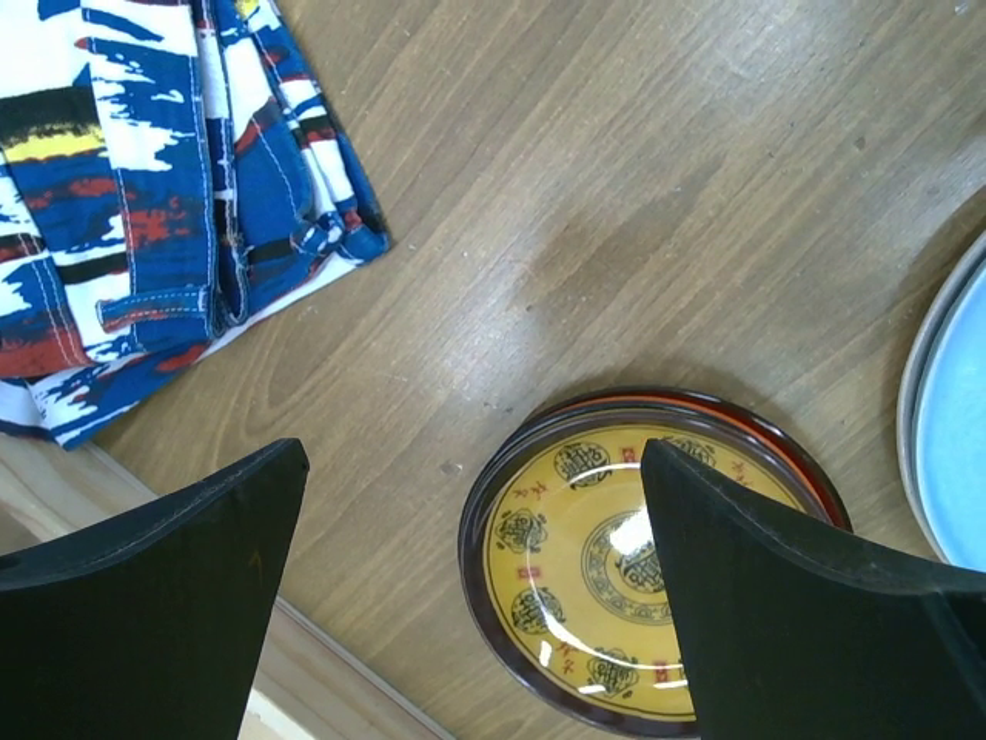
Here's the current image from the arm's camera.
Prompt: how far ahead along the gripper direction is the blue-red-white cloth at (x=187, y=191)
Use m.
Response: Approx. 0.142 meters.

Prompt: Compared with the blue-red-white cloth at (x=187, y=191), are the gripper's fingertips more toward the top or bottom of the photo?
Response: Bottom.

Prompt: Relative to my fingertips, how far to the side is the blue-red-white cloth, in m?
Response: 0.125 meters to the left.

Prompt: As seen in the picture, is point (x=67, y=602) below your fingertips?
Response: Yes.

